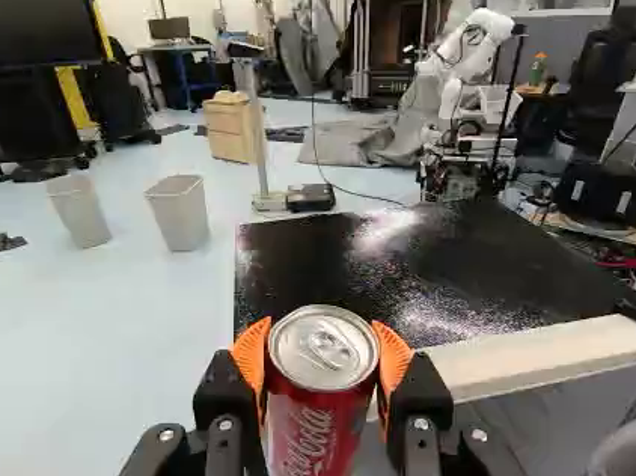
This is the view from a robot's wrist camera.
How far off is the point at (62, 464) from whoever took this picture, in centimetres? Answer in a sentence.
The camera is separated from the point at (62, 464) by 104.3 centimetres.
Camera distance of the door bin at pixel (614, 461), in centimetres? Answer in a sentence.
Looking through the camera, the door bin at pixel (614, 461) is about 33.2 centimetres away.
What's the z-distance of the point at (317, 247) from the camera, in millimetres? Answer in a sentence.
In this image, the depth of the point at (317, 247) is roughly 532 millimetres.
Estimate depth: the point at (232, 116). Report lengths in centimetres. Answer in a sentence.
From the viewpoint of this photo, the point at (232, 116) is 340.0 centimetres away.
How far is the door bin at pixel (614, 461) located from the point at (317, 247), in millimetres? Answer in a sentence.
The real-world distance between the door bin at pixel (614, 461) and the point at (317, 247) is approximately 419 millimetres.
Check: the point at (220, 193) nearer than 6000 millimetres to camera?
Yes.
